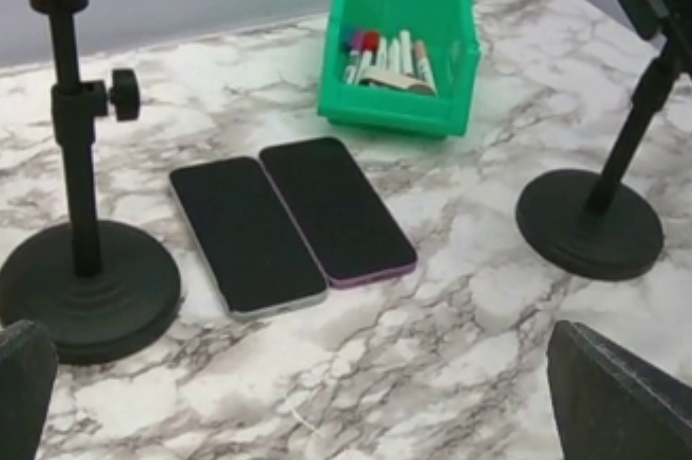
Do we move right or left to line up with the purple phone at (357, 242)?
Right
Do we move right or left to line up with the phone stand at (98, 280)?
Left
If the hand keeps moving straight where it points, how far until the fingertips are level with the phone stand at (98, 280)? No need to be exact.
22cm
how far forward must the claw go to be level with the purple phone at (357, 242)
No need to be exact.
29cm
